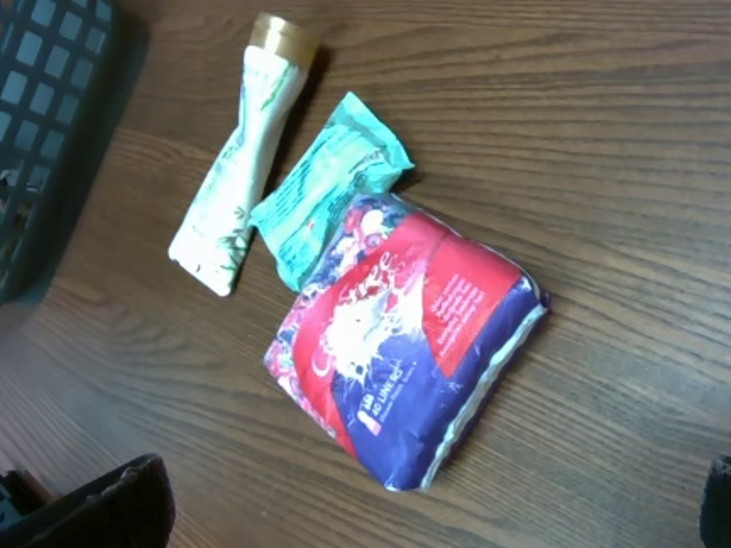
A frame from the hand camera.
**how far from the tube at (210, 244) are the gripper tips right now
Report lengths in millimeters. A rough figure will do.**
About 381 millimetres.

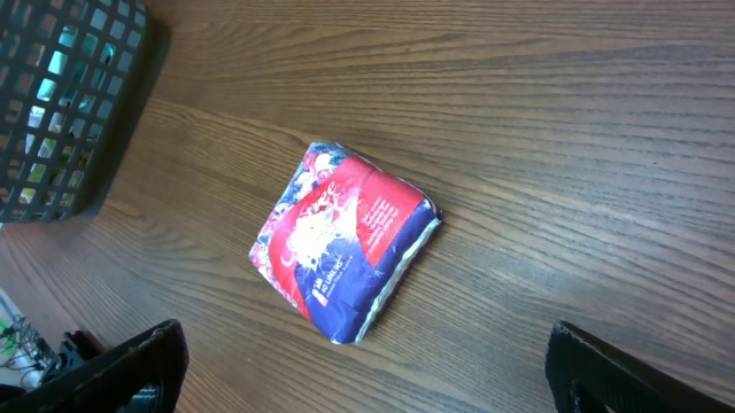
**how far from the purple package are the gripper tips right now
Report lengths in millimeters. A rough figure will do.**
About 190 millimetres.

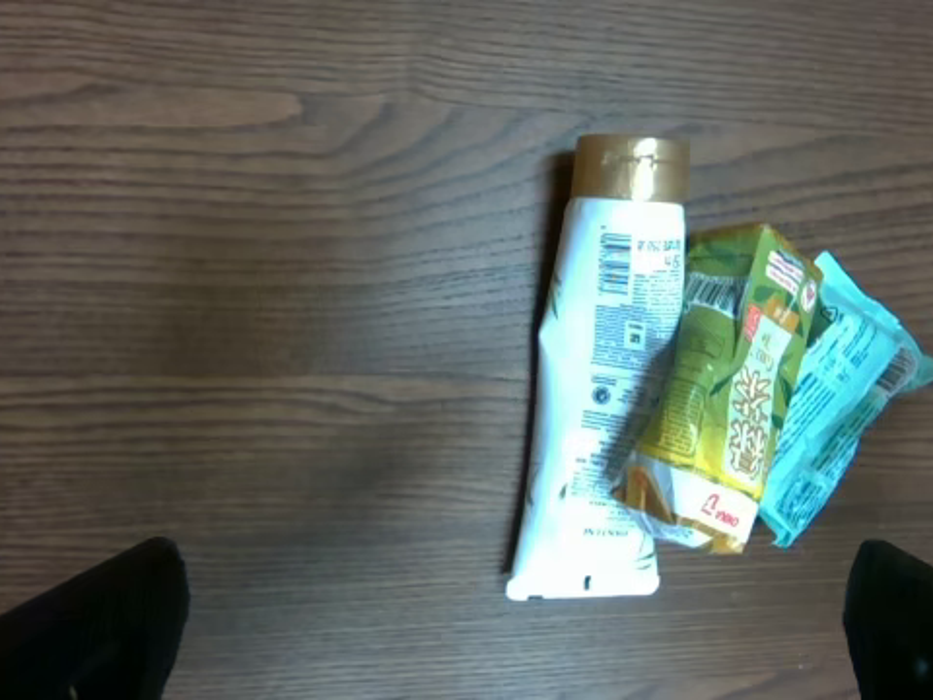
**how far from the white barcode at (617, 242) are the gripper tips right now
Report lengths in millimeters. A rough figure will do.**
About 186 millimetres.

